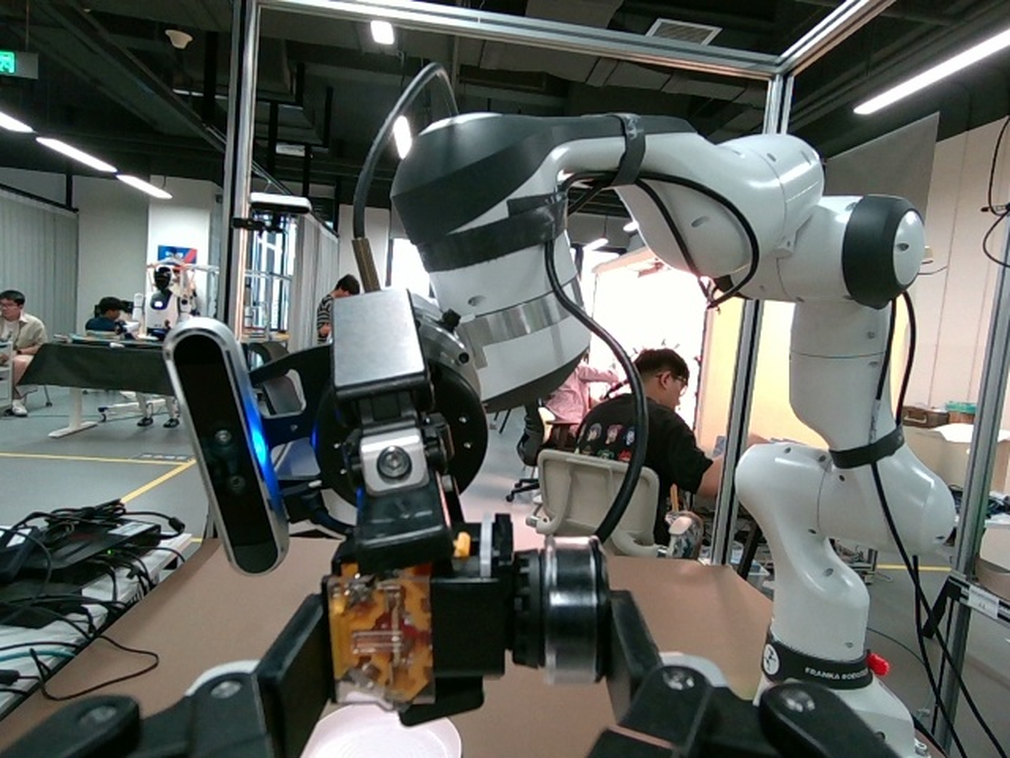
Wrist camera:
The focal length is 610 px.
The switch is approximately 2.3 centimeters in width.
